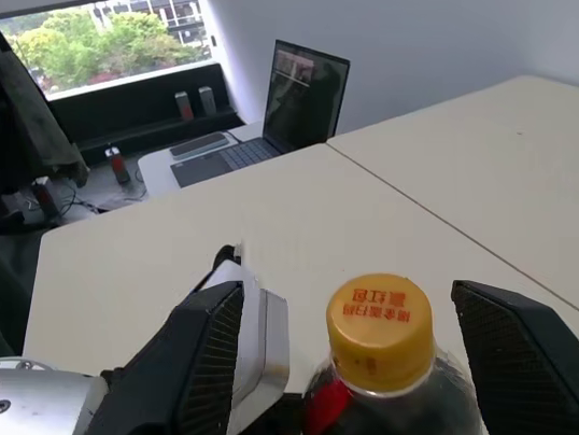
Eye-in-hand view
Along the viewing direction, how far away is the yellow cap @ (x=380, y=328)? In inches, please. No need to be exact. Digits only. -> 4
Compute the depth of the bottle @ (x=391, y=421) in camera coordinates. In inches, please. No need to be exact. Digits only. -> 5
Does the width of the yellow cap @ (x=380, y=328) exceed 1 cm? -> Yes
